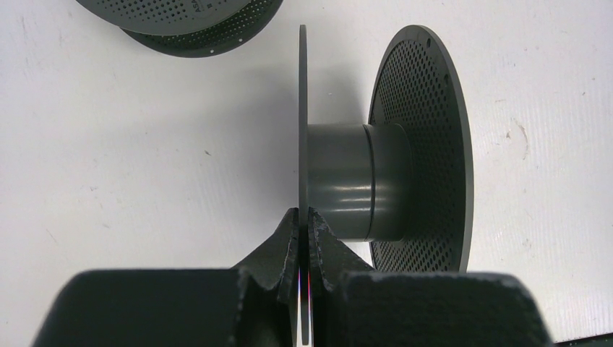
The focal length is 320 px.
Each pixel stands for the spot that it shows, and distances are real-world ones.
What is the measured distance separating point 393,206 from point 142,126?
0.260 metres

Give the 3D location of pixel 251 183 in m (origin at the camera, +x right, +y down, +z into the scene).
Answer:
(-0.060, 0.006, 0.317)

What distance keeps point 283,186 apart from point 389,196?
6.25 inches

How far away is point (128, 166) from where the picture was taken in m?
0.313

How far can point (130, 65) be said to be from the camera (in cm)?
30.4

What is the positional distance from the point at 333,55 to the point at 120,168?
0.792 feet

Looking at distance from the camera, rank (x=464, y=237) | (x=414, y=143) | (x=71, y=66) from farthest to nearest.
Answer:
(x=71, y=66) > (x=414, y=143) > (x=464, y=237)

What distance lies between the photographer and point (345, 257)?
86 mm

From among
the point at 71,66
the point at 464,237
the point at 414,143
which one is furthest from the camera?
the point at 71,66

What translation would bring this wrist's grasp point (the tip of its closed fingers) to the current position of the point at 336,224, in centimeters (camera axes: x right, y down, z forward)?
(1.6, 0.9, 3.3)

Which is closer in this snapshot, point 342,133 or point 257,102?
point 342,133

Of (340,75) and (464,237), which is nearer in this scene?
(464,237)

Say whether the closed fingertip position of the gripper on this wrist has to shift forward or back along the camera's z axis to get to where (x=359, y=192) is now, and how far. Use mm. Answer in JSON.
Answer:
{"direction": "forward", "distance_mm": 27}

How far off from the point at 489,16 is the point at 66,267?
1.638 ft

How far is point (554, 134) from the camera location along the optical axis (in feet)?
1.043

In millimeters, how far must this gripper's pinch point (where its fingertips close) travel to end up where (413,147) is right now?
75

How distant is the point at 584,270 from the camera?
33.1 centimetres

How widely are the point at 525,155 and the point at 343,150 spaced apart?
0.245 metres

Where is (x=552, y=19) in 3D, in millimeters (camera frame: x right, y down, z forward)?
(240, -157, 307)

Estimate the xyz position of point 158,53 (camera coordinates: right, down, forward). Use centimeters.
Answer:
(-14.9, -12.1, 30.4)

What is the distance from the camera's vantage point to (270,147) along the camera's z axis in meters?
0.314

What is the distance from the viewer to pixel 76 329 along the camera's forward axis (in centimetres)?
2.9

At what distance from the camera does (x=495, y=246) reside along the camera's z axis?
32.8 centimetres

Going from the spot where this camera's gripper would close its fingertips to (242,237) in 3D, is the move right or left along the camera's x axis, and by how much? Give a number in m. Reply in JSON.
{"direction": "left", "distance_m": 0.069}

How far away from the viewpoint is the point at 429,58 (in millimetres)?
159

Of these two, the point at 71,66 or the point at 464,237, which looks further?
the point at 71,66

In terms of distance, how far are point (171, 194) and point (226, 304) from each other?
316 millimetres
